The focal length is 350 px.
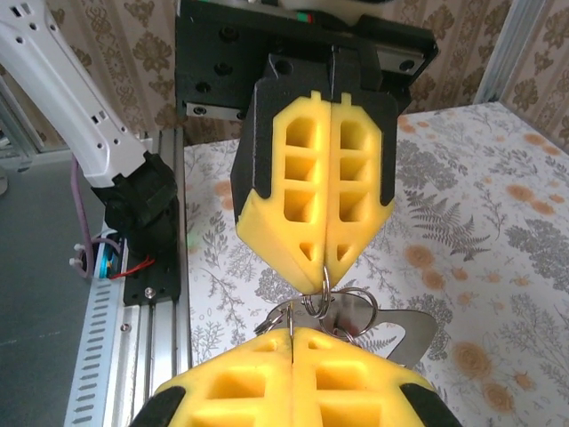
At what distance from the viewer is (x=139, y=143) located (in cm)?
40.1

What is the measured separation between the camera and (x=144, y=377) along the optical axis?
385mm

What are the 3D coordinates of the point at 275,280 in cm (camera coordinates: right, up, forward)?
(-1.6, -9.1, 46.8)

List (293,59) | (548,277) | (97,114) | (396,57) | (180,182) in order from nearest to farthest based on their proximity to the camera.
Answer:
(293,59) < (396,57) < (97,114) < (548,277) < (180,182)

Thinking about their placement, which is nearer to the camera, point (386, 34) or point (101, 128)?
point (386, 34)

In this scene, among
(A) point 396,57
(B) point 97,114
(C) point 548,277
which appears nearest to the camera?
(A) point 396,57

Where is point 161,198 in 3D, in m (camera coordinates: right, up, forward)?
(-0.155, 0.018, 0.426)

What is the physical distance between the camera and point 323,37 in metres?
0.124

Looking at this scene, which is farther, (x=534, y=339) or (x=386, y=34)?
(x=534, y=339)

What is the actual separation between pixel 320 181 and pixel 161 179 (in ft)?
1.167

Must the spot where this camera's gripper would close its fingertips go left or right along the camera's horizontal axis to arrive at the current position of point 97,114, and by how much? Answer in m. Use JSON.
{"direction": "left", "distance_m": 0.200}

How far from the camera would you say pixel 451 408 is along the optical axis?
1.166 ft

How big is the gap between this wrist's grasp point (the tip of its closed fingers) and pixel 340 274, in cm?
3.1

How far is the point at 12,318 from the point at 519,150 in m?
0.861

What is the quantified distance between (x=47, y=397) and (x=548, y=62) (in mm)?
992

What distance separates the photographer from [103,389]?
377 millimetres

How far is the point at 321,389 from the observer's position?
70 millimetres

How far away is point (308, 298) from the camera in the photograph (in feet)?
0.400

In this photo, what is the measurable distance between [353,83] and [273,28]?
33 millimetres

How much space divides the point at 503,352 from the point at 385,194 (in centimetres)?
38.5

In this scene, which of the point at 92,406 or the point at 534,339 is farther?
the point at 534,339

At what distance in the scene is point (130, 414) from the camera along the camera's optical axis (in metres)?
0.360

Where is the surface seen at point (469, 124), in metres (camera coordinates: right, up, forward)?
(0.381, 0.184, 0.719)

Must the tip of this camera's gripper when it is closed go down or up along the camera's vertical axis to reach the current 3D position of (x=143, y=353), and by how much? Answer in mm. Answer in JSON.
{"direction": "down", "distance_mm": 128}

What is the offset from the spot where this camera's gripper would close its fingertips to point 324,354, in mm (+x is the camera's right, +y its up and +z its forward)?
(7, 5, -19)

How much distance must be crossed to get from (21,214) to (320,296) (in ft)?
2.075

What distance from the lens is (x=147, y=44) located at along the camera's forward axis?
0.608m
